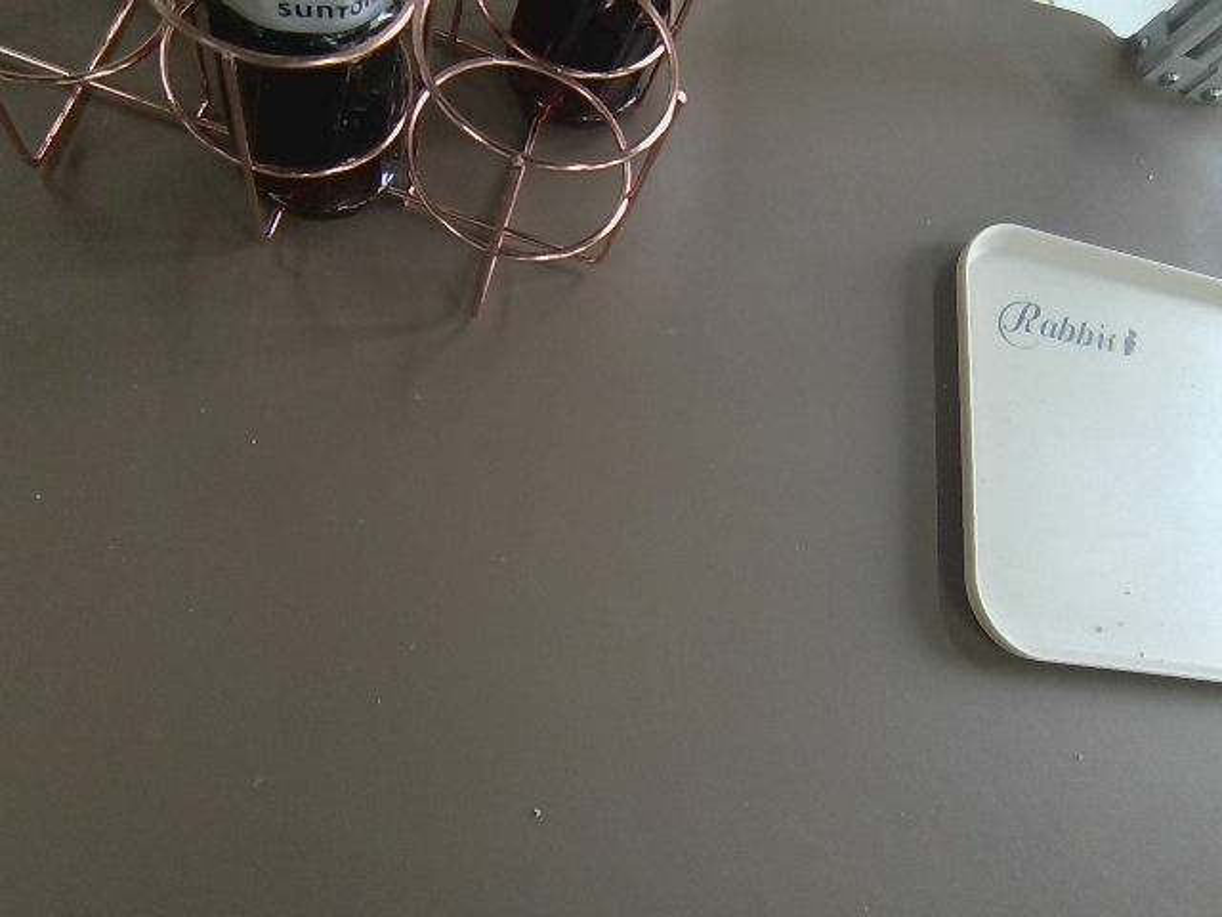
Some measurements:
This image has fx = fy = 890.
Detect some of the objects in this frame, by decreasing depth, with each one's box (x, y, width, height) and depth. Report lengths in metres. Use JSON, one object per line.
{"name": "white rectangular tray", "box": [959, 225, 263, 455], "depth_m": 0.460}
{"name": "copper wire bottle rack", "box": [0, 0, 695, 315], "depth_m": 0.368}
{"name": "dark glass bottle", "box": [512, 0, 158, 124], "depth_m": 0.351}
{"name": "dark glass bottle", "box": [206, 0, 203, 216], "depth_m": 0.306}

